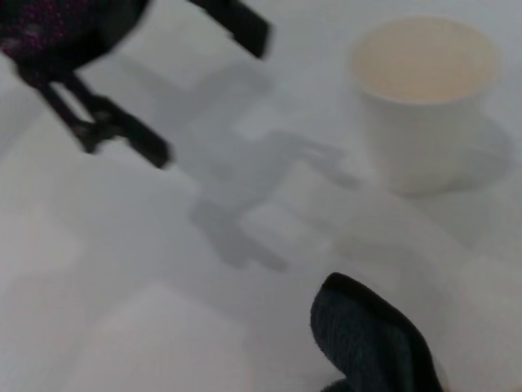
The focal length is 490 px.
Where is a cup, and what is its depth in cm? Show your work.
Pixel: (422, 69)
Edges: (415, 16), (451, 182)
Size in pixels = √((451 − 415)² + (182 − 16)²) = 170 px
Physical size ≈ 10.2 cm
Distance from the camera = focal length × physical size ÷ size in pixels = 490 × 10.2 ÷ 170 = 29.4 cm
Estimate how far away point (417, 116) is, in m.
0.25
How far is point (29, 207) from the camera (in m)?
0.35
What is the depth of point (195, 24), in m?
0.46
